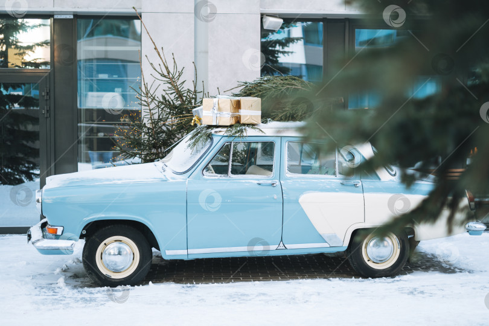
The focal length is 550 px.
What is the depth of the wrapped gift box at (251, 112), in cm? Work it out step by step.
Edges: (250, 96), (250, 124)
Real size ≈ 29.6 cm
Apparent size = 124 - 96 = 28 px
Depth = focal length · real size / apparent size = 550 · 29.6 / 28 = 581.4 cm
